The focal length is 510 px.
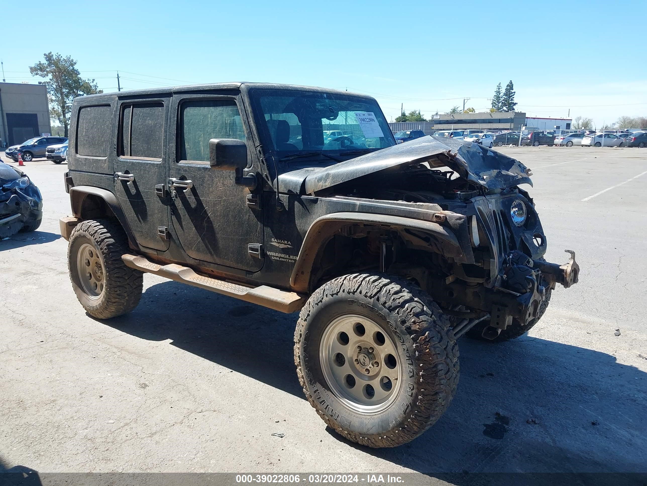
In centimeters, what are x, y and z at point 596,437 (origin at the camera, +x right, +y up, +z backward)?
(172, -122, -321)

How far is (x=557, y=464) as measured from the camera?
294 cm

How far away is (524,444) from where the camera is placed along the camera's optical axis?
3.13 meters

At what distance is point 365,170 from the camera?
3148 mm

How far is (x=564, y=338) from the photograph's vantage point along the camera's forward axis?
4676 millimetres

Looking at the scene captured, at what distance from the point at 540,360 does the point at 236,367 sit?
2.54m

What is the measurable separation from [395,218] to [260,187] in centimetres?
113

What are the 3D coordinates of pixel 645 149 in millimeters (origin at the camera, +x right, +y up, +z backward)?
(27782, 8085, -43938)

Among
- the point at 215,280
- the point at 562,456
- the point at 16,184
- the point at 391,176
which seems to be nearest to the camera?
the point at 562,456

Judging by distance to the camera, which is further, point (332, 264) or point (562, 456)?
point (332, 264)

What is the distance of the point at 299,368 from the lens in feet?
11.0

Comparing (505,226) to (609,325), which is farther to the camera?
(609,325)

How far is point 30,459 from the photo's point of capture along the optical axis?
3035 millimetres

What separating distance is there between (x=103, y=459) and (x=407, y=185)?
263 centimetres

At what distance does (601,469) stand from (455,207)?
5.57ft

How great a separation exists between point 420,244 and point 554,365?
1957 mm

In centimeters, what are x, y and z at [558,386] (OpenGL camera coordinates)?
(178, -108, -385)

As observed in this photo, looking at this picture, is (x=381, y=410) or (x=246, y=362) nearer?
(x=381, y=410)

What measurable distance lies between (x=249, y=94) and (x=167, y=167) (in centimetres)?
105

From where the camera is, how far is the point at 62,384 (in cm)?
393

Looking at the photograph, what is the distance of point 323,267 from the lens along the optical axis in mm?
3646

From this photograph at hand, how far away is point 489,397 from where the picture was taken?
3691 mm

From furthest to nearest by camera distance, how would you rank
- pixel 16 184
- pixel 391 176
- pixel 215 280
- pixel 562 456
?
pixel 16 184 > pixel 215 280 > pixel 391 176 > pixel 562 456
